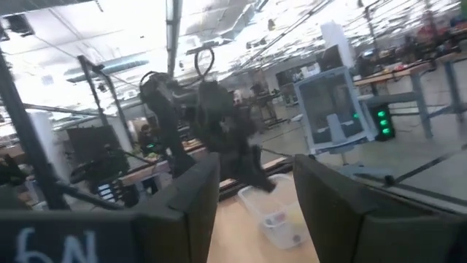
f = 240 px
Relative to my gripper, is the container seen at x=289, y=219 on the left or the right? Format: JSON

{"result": "right"}

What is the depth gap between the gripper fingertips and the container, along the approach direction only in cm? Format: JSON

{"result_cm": 24.4}

